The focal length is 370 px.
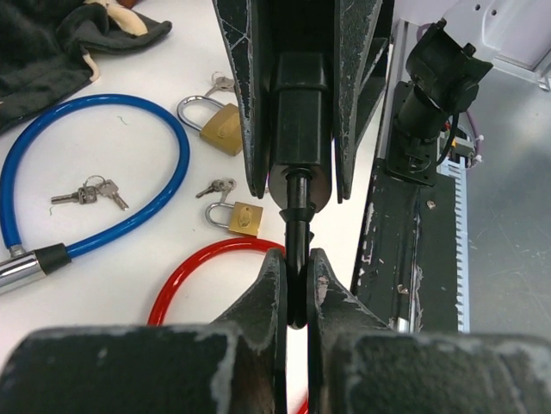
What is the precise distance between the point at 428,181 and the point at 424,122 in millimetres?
78

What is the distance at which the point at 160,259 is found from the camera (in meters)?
0.366

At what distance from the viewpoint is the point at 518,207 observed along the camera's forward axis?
479 mm

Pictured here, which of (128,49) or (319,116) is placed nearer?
(319,116)

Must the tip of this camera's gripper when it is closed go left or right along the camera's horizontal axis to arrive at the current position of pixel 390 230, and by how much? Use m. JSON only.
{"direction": "right", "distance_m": 0.125}

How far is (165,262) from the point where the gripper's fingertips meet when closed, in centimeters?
24.7

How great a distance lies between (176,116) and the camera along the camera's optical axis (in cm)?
46.9

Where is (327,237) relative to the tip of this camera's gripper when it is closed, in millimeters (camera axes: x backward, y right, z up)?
(-261, 48, -15)

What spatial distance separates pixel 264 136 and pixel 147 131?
1.101 ft

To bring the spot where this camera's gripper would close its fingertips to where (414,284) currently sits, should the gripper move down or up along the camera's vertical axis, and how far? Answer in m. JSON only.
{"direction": "down", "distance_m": 0.064}

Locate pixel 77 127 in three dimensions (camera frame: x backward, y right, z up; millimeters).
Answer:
(-436, -223, 90)

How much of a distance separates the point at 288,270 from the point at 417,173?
40.5cm

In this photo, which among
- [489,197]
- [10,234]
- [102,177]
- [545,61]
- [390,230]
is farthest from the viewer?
[545,61]

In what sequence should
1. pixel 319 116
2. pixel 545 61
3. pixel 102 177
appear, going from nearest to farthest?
1. pixel 319 116
2. pixel 102 177
3. pixel 545 61

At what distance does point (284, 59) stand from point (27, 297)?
1.029 feet

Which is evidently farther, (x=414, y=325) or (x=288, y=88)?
(x=414, y=325)

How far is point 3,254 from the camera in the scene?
347 mm

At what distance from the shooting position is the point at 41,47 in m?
0.456

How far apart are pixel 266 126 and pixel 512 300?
392 millimetres

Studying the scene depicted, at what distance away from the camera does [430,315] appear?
372 millimetres

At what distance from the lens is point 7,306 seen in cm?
32.4

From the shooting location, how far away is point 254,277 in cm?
37.2

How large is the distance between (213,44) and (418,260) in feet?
1.380

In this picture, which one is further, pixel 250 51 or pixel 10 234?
pixel 10 234

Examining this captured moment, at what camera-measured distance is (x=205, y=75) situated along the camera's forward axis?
518 mm

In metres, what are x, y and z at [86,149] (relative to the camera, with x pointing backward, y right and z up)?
(-0.422, -0.205, 0.062)

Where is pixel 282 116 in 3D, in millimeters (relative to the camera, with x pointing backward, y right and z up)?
(-135, 3, 33)
